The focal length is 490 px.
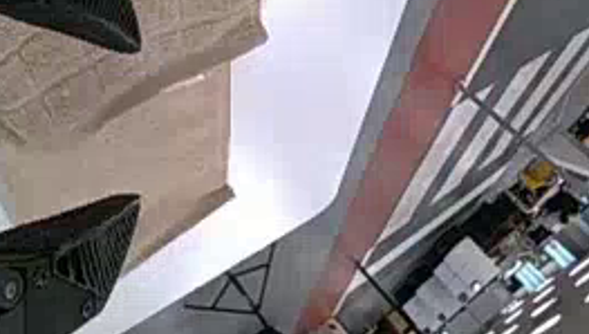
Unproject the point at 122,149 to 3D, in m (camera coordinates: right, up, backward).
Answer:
(-0.131, 0.014, -0.374)

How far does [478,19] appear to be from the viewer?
2821 mm

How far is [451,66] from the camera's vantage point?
309.0 cm

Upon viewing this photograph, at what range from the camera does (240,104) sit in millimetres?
424

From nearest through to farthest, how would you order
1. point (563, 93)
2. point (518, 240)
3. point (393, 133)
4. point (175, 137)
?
point (175, 137) → point (393, 133) → point (563, 93) → point (518, 240)

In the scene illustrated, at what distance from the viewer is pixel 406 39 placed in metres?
2.399

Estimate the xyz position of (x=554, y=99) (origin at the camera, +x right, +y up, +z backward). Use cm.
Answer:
(327.9, 84.5, -593.0)

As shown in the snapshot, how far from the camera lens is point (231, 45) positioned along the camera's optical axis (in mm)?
349

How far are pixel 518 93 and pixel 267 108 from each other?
4757mm

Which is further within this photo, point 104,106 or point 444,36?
point 444,36

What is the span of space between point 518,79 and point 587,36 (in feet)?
4.108

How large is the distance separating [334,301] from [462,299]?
3.253 meters

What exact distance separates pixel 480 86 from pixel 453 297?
18.446 feet

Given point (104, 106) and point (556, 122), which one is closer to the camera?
point (104, 106)

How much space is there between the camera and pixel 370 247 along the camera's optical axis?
5.277m

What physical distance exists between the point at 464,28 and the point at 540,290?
31.257 ft

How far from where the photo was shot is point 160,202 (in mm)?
454

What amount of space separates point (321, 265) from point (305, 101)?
408.9cm

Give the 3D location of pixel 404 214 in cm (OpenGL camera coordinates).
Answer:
(116.5, -49.1, -516.2)

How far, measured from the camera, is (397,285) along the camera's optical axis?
28.266 ft

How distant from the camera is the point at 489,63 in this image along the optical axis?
3.485m

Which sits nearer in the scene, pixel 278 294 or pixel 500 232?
pixel 278 294

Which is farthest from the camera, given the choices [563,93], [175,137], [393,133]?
[563,93]
